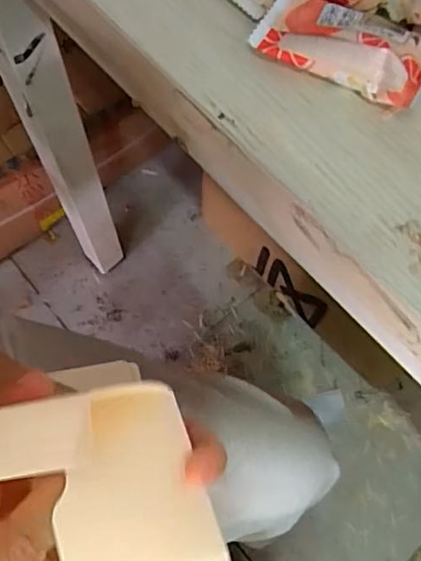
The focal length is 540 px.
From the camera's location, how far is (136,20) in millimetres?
237

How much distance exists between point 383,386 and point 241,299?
0.927 ft

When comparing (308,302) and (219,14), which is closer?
(219,14)

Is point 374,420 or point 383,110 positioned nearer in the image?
point 383,110

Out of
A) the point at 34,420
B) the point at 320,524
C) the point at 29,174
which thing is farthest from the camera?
the point at 320,524

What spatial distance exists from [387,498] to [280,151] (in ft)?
2.657

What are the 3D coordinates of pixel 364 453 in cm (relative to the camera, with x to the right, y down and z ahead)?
(24.7, 27.7, 89.4)

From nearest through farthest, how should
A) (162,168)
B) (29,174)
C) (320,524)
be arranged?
(29,174)
(320,524)
(162,168)

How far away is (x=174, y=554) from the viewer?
21.2cm

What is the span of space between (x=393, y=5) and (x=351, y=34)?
3.6 centimetres

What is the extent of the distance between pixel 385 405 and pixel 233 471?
0.610 meters

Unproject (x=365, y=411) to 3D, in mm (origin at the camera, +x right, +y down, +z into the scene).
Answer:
(252, 213, 903)

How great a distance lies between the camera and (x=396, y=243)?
7.81 inches

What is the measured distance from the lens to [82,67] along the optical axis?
2.348 feet

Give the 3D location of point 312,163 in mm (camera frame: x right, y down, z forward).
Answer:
(39, -46, 209)

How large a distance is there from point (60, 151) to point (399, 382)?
2.205 feet

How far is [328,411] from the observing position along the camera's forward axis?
2.752ft

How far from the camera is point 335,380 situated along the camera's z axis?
913 millimetres

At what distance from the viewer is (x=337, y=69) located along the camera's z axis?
0.706 feet

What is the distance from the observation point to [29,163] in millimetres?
740

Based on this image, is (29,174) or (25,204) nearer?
(29,174)

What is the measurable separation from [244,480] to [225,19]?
0.280 metres

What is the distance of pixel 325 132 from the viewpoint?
8.44 inches
